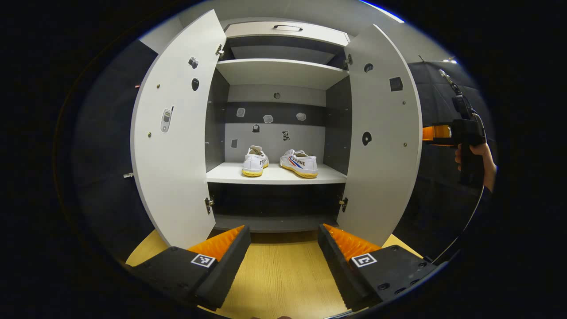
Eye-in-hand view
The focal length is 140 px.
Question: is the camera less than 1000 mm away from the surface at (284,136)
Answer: yes

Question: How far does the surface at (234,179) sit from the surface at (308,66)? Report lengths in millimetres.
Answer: around 503 mm

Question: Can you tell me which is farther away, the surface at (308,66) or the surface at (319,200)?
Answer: the surface at (319,200)

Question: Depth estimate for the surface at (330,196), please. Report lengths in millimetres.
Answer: around 539 mm

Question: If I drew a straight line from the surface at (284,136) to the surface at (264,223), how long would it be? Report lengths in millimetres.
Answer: around 436 mm

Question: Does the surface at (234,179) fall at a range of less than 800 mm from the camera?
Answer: yes

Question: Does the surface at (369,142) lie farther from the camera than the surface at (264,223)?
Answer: no

